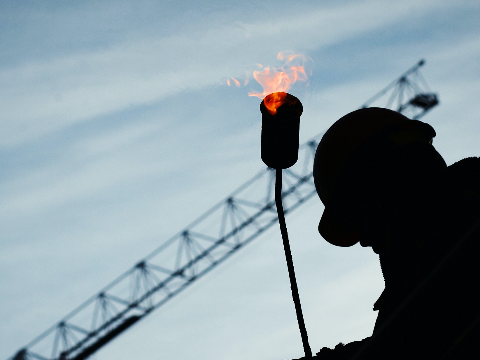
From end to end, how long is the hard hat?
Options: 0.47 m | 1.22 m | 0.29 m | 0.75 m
0.29 m

